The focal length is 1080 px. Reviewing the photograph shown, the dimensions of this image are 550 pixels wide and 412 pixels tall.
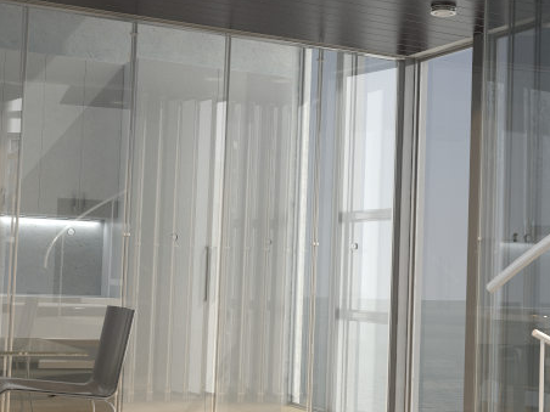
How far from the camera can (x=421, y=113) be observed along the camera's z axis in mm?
7678

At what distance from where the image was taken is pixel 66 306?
657 cm

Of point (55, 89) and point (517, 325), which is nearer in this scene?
point (517, 325)

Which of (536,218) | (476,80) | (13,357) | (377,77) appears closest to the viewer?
(536,218)

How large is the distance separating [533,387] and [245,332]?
2590 millimetres

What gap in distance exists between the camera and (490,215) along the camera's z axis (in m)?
5.32

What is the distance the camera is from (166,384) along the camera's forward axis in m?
6.83

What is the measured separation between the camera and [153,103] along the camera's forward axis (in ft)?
22.5

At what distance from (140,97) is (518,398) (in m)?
3.11

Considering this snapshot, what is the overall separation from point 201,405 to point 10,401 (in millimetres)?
1215

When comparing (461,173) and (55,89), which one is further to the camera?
(461,173)

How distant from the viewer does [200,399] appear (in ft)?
22.8

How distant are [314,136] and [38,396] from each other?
2.48 m

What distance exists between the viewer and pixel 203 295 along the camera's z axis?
22.9 ft

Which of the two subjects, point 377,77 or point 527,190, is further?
point 377,77

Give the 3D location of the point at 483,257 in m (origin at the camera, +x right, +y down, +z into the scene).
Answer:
(1.04, 0.26, 5.36)

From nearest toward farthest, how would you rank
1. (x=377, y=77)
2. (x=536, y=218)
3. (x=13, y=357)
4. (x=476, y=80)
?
(x=536, y=218)
(x=13, y=357)
(x=476, y=80)
(x=377, y=77)

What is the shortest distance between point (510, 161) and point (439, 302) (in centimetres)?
232

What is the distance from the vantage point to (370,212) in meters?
7.55

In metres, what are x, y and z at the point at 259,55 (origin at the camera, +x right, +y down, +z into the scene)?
(-0.10, -1.01, 7.22)

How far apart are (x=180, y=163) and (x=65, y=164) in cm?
75

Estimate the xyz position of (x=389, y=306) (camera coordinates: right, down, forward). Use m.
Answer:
(0.81, 0.71, 7.61)

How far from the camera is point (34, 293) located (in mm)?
6507
